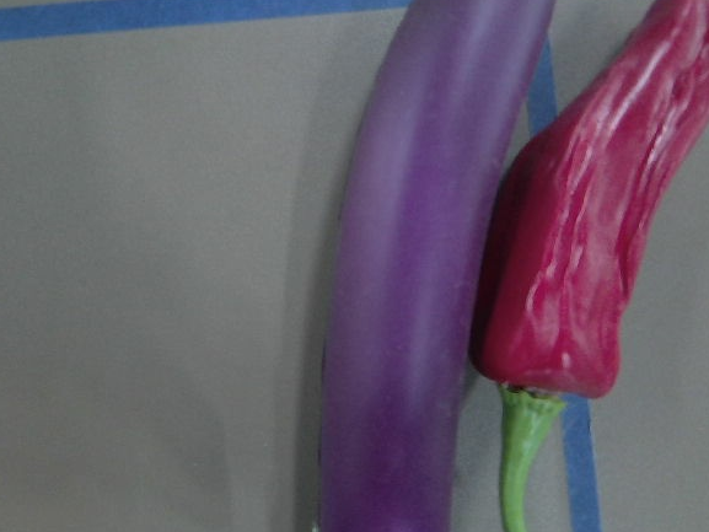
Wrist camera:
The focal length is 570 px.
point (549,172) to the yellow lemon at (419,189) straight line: no yellow lemon visible
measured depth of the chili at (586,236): 147 millimetres
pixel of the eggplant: (422,272)
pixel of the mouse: can't see any mouse
